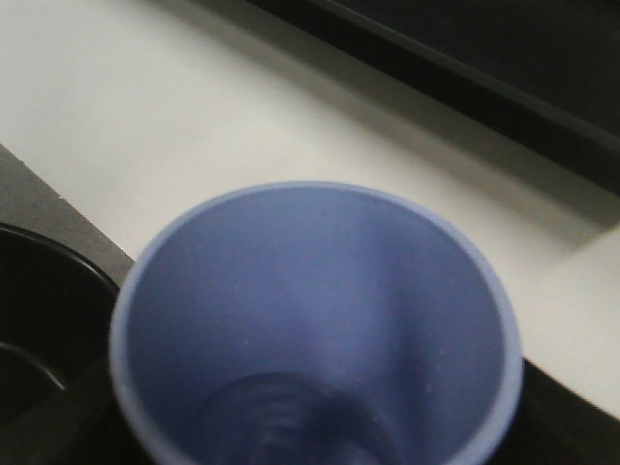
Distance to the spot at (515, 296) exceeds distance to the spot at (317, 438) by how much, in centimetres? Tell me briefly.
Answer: Around 19.1 cm deeper.
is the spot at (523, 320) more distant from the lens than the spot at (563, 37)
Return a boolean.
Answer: True
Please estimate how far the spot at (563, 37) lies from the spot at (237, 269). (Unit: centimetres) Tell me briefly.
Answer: It's about 23.9 cm.
